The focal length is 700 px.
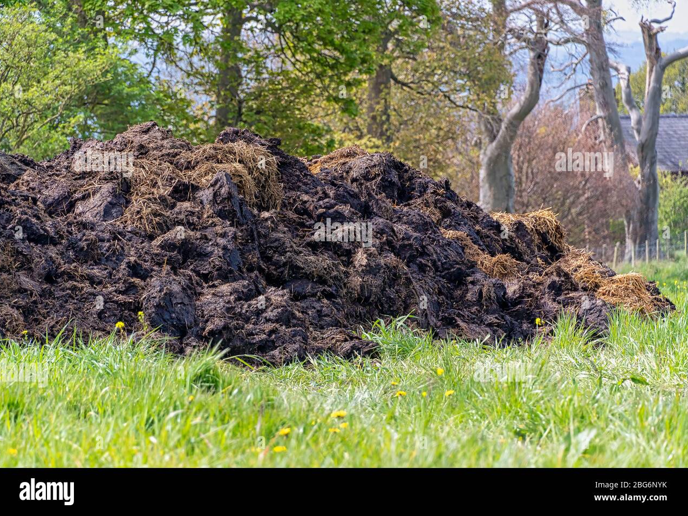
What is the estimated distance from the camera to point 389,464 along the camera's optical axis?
8.81ft

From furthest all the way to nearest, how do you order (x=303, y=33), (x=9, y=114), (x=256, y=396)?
(x=303, y=33) > (x=9, y=114) > (x=256, y=396)

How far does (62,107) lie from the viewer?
13.0 metres

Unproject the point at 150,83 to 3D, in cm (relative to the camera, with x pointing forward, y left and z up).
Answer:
(1425, 394, 355)

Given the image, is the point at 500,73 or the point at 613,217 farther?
the point at 613,217

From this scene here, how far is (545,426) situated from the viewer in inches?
129

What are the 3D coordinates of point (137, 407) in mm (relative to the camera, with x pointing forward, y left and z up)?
(3149, 926, -670)

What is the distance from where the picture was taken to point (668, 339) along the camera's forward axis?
5.23 meters

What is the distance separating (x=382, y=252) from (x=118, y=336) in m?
2.44

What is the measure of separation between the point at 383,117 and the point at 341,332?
12.7 meters

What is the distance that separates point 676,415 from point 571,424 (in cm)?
57

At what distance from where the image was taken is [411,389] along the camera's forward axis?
4.00 metres

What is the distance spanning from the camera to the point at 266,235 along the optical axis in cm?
598

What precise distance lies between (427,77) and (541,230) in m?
10.3

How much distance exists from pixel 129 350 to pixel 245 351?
0.94 meters

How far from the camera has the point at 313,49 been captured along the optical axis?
14921 millimetres

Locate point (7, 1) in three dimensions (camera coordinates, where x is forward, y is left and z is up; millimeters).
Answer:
(10588, 5084, 3874)

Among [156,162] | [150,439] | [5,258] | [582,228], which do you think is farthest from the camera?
[582,228]

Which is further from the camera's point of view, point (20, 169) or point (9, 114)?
point (9, 114)

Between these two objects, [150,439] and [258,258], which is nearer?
[150,439]

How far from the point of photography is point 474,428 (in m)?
3.33

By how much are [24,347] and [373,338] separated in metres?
2.42

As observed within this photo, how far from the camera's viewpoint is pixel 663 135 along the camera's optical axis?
130 ft
